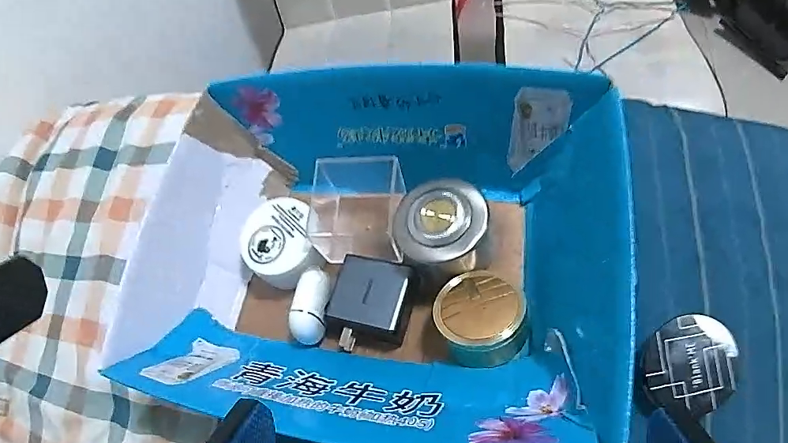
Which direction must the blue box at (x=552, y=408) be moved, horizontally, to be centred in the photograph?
left

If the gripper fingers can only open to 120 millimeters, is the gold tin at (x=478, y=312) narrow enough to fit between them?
yes

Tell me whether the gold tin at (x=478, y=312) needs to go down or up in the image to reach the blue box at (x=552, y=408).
down

